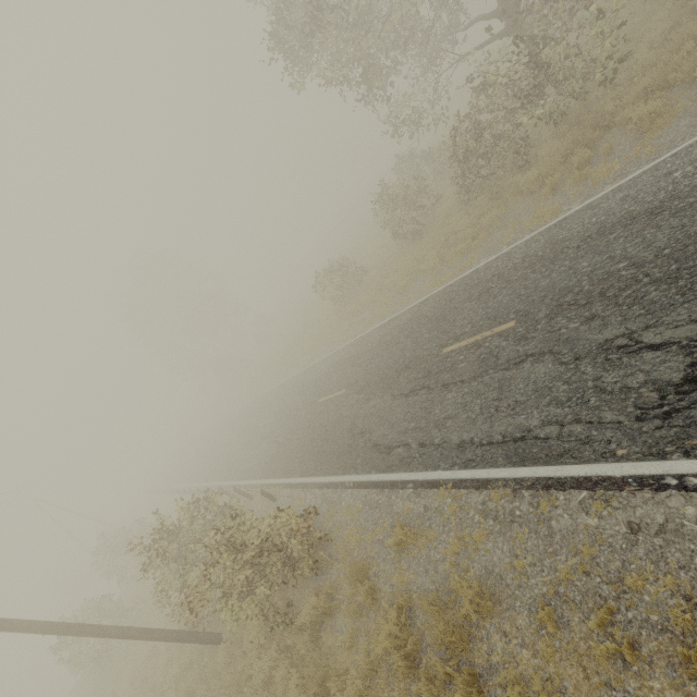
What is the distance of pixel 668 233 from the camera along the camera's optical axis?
6332 mm

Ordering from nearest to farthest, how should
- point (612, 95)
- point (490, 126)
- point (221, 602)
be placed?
point (221, 602), point (612, 95), point (490, 126)

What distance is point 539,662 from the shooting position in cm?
439

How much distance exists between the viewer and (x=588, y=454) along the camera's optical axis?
5.24 metres

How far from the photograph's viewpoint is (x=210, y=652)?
10.6m

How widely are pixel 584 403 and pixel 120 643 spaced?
24244 mm

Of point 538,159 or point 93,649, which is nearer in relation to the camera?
point 538,159

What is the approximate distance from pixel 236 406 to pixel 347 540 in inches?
1051

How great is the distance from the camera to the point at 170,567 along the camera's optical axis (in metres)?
10.5

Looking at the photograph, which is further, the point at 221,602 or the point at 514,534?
the point at 221,602

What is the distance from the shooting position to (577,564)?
4.68 meters

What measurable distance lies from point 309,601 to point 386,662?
2.11 meters

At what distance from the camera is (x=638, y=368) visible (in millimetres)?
5340

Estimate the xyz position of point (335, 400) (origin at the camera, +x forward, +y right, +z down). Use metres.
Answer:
(14.10, -0.51, 2.09)

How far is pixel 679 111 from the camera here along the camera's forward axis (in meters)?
8.53

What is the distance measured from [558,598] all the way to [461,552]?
172 cm

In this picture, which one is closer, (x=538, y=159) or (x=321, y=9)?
(x=321, y=9)

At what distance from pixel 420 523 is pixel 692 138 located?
10012 millimetres

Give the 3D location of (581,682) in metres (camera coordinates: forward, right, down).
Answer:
(4.00, 2.67, 3.83)

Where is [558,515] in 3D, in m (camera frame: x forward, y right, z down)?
(5.22, 3.14, 2.50)

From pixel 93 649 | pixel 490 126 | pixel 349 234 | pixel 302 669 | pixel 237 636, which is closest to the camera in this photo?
pixel 302 669

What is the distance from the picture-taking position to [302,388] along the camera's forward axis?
19.0 m
